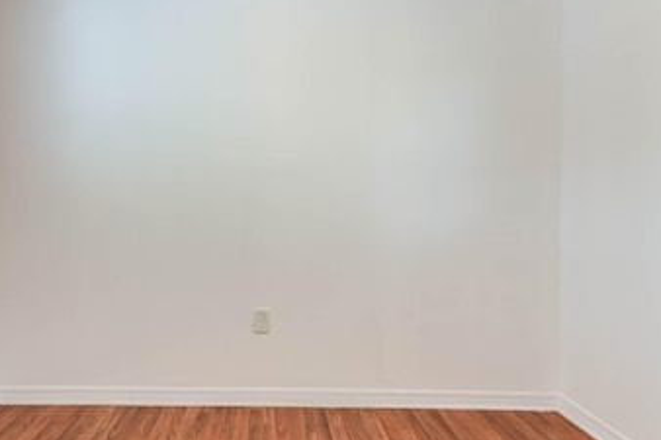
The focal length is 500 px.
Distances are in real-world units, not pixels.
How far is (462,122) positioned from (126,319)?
2.14 metres

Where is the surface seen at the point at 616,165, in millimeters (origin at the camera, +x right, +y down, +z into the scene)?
(1289, -257, 2478)

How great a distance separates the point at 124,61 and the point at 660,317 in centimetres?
278

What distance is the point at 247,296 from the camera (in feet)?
8.92

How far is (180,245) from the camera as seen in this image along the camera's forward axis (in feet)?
8.73

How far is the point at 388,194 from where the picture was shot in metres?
2.79

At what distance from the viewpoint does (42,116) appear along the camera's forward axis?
8.32 ft

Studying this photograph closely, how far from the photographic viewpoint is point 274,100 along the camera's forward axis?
2694mm

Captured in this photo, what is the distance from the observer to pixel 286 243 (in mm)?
2740

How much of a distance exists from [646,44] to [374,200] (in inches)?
53.3

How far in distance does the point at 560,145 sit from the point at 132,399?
107 inches

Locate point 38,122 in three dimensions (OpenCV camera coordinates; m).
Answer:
(-1.61, -0.54, 2.53)

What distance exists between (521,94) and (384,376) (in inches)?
67.2

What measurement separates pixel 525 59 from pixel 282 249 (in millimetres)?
1672

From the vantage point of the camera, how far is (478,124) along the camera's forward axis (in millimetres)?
2836

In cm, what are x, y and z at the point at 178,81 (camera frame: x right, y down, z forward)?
(-84, -76, 262)

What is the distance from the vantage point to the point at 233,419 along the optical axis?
2.53m

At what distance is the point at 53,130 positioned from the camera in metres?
2.55
